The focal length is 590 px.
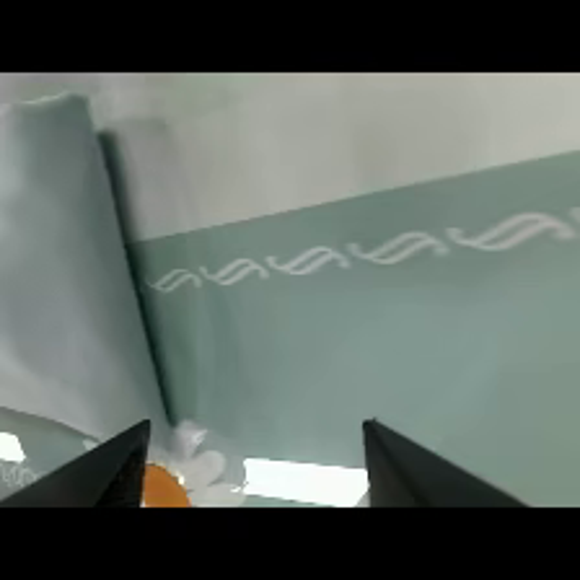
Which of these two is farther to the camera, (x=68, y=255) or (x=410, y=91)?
(x=68, y=255)

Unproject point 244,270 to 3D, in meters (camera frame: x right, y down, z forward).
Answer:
(-0.003, -0.021, 0.241)

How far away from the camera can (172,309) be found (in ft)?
0.899

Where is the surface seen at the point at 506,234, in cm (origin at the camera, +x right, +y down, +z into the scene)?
(7.6, -2.7, 17.9)

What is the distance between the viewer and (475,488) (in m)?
0.141

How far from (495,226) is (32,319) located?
196mm

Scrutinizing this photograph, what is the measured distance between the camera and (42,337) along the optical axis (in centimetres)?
27.1

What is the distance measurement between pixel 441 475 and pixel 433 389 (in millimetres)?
65

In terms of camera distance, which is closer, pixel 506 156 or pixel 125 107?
pixel 506 156

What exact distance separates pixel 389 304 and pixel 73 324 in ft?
0.465

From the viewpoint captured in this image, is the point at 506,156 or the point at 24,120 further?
the point at 24,120

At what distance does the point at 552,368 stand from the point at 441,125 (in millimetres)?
82

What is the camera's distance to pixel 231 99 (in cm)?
21.5

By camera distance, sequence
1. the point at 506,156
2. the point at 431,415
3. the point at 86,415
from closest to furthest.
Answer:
the point at 506,156
the point at 431,415
the point at 86,415

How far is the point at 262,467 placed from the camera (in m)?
0.278

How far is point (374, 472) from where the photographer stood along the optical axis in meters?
0.183

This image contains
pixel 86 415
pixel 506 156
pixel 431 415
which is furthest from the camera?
pixel 86 415

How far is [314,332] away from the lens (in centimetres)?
23.2

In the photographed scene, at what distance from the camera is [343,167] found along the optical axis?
0.201 m

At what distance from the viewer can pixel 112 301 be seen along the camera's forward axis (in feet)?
0.882

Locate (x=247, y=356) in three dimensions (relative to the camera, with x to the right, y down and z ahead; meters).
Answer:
(-0.002, 0.015, 0.257)

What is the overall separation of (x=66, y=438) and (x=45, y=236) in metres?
0.162
